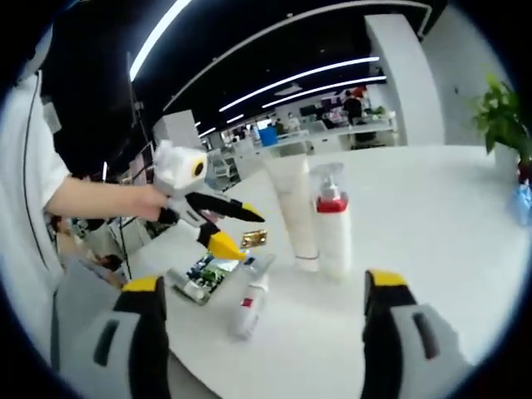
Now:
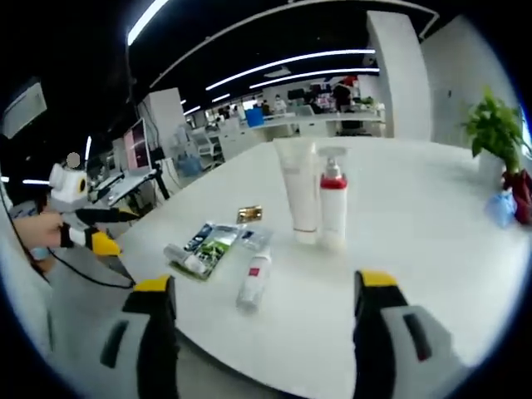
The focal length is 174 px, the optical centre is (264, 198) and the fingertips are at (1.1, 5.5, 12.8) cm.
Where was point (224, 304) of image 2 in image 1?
[219, 331]
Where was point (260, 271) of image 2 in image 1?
[253, 302]
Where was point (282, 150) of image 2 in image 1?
[273, 172]
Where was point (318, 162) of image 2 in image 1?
[312, 182]
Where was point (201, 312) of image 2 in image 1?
[196, 338]
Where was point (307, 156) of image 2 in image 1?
[299, 177]
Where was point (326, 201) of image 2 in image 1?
[324, 225]
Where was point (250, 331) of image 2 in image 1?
[243, 360]
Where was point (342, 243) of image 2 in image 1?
[346, 270]
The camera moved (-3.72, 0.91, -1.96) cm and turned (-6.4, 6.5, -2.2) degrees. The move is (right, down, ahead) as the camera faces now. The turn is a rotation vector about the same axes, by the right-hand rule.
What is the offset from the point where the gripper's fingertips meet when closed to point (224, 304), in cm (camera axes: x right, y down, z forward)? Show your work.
Match in image 1: (219, 331)
Lens distortion: too large to triangulate
Estimated depth ≈ 22.3 cm
Right of the camera ≈ -5.9 cm
Down from the camera ≈ 16.1 cm
Offset = (right, down, depth) - fingertips = (-5.9, 16.1, 22.3) - (1.1, 5.5, 12.8) = (-7.0, 10.6, 9.5) cm
Would the fingertips close on that exact spot? no
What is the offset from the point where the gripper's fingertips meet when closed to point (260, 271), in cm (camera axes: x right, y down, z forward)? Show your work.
Match in image 1: (253, 302)
Lens distortion: noticeable, but triangulation still works here
With the camera's turn undone = (253, 302) rotated by (6.4, -6.5, 2.2) degrees = (231, 278)
Shift in x = 231 - 260 = -29 px
Pixels from centre = 231 - 264 = -33 px
Depth = (focal length × move right - pixels from centre × move ahead) / shift = (174 × (-3.72) - (-33) × (-1.96)) / (-29) = (-647.28 - 64.68) / (-29) = -711.96 / (-29) = 24.6 cm
Right of the camera ≈ -0.6 cm
Down from the camera ≈ 11.0 cm
Offset = (right, down, depth) - fingertips = (-0.6, 11.0, 24.6) - (1.1, 5.5, 12.8) = (-1.7, 5.5, 11.8) cm
Would the fingertips close on that exact spot? no
